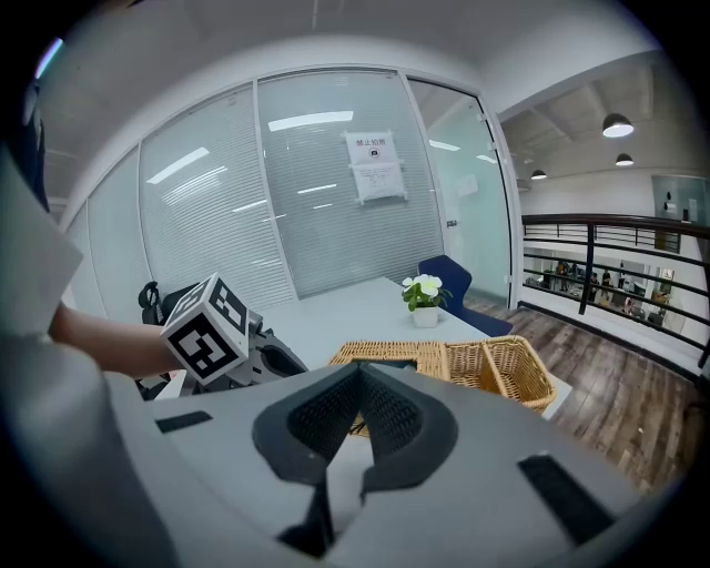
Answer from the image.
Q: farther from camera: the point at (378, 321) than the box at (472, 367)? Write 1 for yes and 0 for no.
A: 1
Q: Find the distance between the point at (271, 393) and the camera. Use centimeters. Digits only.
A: 6.5
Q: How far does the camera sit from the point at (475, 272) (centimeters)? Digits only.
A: 187.2
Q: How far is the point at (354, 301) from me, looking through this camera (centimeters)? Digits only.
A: 78.0
